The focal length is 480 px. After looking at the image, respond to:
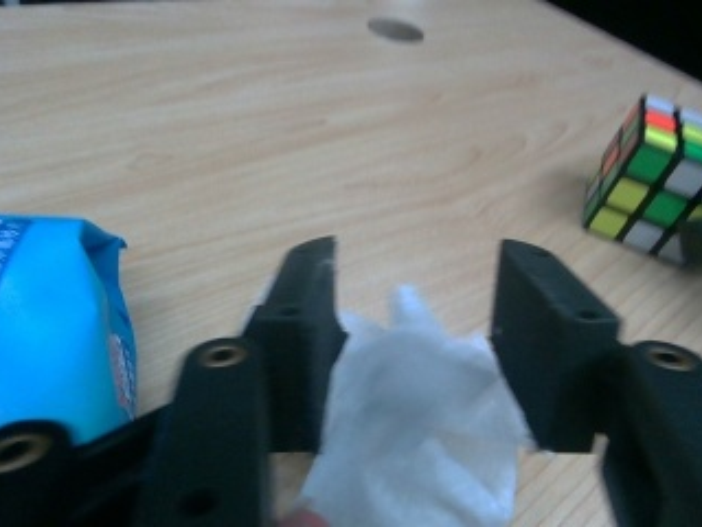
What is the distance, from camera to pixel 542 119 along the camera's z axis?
332 millimetres

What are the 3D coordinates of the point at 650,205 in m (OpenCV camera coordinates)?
(0.148, -0.029, 0.228)

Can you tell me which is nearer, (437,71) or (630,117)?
(630,117)

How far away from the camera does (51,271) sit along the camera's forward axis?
0.346 feet

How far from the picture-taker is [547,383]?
7.7cm

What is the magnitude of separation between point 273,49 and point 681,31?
0.65 m

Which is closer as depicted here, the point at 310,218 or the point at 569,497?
the point at 569,497

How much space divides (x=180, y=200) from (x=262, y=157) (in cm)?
5.2

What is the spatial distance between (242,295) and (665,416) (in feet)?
0.51

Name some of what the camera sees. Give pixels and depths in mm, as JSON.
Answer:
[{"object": "crumpled white tissue", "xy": [413, 422], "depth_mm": 149}]

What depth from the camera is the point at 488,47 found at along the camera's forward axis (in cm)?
41.3

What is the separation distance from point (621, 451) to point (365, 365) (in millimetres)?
106

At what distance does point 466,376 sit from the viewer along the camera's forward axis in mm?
162

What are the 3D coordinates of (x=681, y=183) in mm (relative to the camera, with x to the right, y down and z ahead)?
(155, -38, 216)

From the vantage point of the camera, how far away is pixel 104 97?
26.7 cm

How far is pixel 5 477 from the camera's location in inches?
2.09

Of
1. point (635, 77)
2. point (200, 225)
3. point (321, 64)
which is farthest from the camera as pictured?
point (635, 77)

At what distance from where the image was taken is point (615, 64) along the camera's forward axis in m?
0.44
